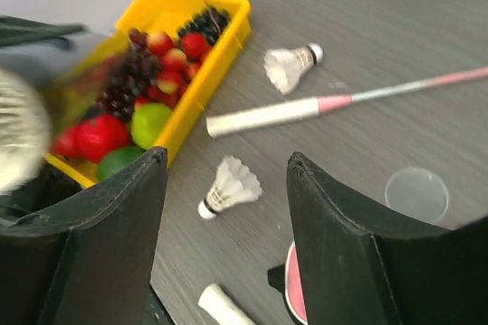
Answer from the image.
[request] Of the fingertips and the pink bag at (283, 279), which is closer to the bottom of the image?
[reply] The pink bag at (283, 279) is closer to the bottom edge than the fingertips.
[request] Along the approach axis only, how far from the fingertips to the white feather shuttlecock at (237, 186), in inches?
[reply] Something like 5.2 inches.
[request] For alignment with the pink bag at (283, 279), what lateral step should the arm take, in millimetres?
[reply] 59 millimetres to the right to line up with the pink bag at (283, 279).
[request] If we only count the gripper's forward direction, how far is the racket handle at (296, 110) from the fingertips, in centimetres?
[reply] Still 23.6 centimetres.
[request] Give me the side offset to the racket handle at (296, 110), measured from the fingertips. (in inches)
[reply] For the racket handle at (296, 110): 3.5 inches to the right.
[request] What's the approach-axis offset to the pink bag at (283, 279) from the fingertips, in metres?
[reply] About 0.028 metres.
